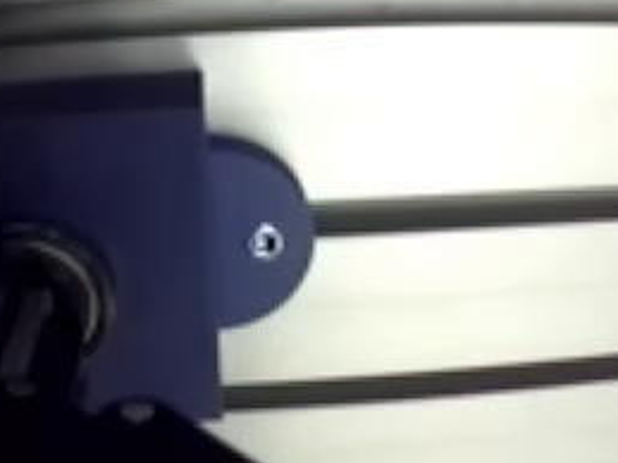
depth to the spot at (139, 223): 18.1 cm
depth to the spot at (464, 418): 24.5 cm
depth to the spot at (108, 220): 18.0 cm
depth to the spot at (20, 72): 18.8 cm
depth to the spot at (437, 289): 22.5 cm
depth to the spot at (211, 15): 19.3 cm
